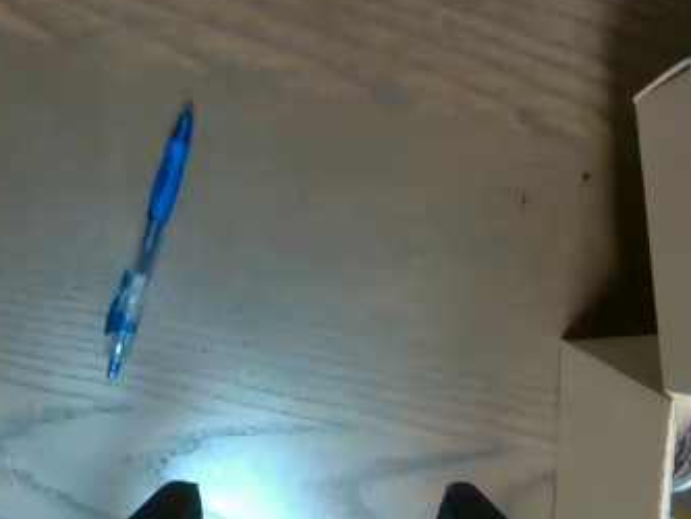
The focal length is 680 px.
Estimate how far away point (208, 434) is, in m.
0.374
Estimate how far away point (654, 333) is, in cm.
40.0
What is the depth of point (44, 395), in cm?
35.8
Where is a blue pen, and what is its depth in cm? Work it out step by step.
Pixel: (127, 306)
Opposite edges: (108, 370), (187, 102)
Size in pixels = √((187 - 108)² + (370 - 102)²) = 279 px
Physical size ≈ 14.6 cm
Distance = focal length × physical size / size in pixels = 680 × 14.6 / 279 = 35.6 cm
